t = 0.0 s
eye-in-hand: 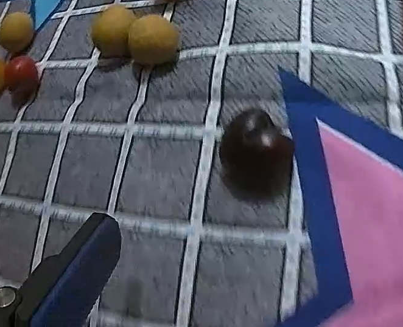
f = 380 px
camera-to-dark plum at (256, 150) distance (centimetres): 13.3
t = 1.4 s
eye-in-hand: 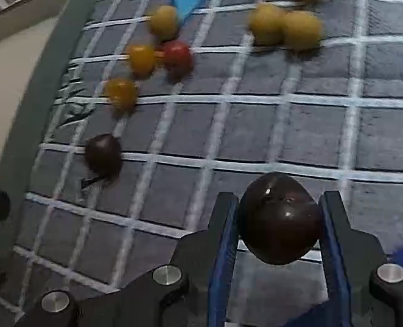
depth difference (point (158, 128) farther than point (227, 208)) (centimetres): 13.0
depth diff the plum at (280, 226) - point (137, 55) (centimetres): -15.3
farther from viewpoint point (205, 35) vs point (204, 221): point (205, 35)
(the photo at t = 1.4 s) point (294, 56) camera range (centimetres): 21.8
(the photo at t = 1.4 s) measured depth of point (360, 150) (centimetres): 17.7
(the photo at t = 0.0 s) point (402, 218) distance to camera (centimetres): 12.5
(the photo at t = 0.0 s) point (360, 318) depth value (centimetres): 11.8
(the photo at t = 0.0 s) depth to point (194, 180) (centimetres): 15.6
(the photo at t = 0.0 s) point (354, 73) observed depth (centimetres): 15.1
